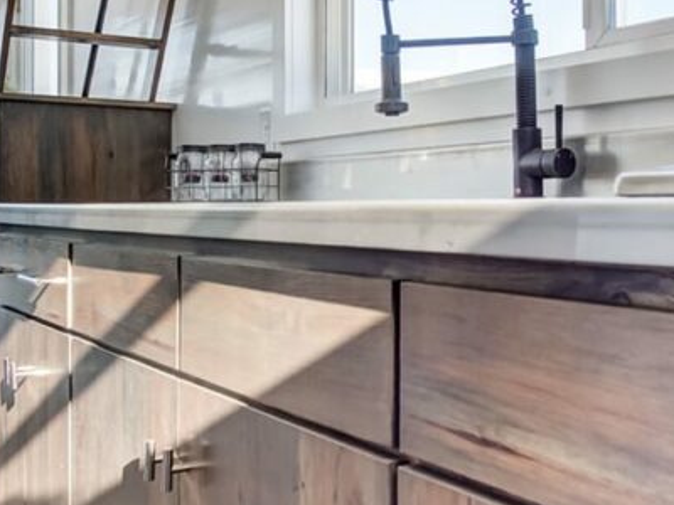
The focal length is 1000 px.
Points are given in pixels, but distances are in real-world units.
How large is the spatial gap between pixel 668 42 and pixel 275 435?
799 mm

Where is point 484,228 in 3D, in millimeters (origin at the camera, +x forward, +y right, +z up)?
(700, 104, 17)

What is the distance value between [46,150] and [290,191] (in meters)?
0.73

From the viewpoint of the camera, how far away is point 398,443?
841mm

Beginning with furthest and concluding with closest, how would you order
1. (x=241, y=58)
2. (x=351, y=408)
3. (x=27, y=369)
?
(x=241, y=58) > (x=27, y=369) > (x=351, y=408)

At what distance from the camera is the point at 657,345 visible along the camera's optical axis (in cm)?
58

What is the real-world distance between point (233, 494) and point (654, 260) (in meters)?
0.69

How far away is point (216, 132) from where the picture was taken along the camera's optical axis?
2767mm

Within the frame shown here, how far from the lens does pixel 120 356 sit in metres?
1.50

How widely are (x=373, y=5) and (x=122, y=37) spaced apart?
3.12 feet

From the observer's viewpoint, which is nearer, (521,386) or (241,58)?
(521,386)

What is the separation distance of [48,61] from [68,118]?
7.19ft

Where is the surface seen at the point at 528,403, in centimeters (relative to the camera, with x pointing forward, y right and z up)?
(69, 13, -11)

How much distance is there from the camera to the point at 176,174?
2.45 metres

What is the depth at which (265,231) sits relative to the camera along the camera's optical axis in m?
1.03

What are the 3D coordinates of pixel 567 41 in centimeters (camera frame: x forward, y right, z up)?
(170, 39, 36)

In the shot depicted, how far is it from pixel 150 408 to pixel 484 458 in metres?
0.74

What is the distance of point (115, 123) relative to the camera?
9.39ft

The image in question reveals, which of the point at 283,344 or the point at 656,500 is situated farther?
the point at 283,344

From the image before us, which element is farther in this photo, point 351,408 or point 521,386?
point 351,408

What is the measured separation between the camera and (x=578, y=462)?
640mm

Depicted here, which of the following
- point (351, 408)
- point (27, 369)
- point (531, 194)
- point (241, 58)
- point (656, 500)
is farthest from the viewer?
point (241, 58)

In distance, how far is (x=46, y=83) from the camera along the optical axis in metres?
4.81
